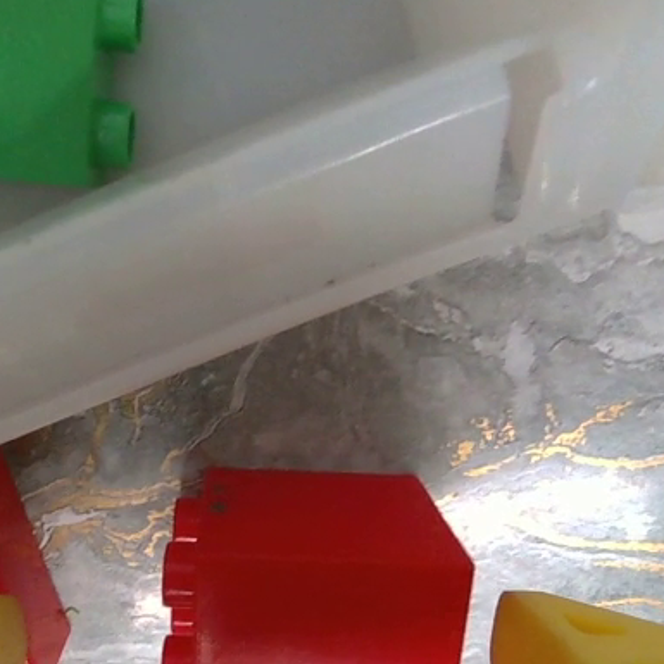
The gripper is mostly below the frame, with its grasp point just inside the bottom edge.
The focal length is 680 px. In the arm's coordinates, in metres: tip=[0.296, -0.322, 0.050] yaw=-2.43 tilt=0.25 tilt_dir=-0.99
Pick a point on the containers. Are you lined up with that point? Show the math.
Containers: pixel (202, 294)
Going straight down, the gripper lands at: (255, 628)
Offset right in the image ≈ -0.006 m
Offset up in the image ≈ 0.047 m
Image right, in the arm's axes = (cos(yaw), sin(yaw)) = (cos(-2.43), sin(-2.43)) = (-0.757, -0.653)
Image up, in the arm's axes = (-sin(yaw), cos(yaw)) = (0.653, -0.757)
Move = offset right * image right + offset up * image up = -0.006 * (-0.757, -0.653) + 0.047 * (0.653, -0.757) = (0.035, -0.032) m
Goal = tip + move = (0.296, -0.322) + (0.035, -0.032) = (0.331, -0.354) m
Length of the move = sqrt(0.035^2 + (-0.032)^2) = 0.047 m
Lined up (within 0.02 m)? 0.047 >= 0.02, so no
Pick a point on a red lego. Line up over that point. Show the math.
Red lego: pixel (314, 611)
Going straight down, the gripper lands at: (255, 628)
Offset right in the image ≈ 0.008 m
Offset up in the image ≈ 0.002 m
Image right, in the arm's axes = (cos(yaw), sin(yaw)) = (cos(-2.43), sin(-2.43)) = (-0.757, -0.653)
Image up, in the arm's axes = (-sin(yaw), cos(yaw)) = (0.653, -0.757)
Move = offset right * image right + offset up * image up = 0.008 * (-0.757, -0.653) + 0.002 * (0.653, -0.757) = (-0.005, -0.007) m
Goal = tip + move = (0.296, -0.322) + (-0.005, -0.007) = (0.291, -0.329) m
Length of the move = sqrt((-0.005)^2 + (-0.007)^2) = 0.009 m
Lined up before moving (within 0.02 m)? 0.009 < 0.02, so yes
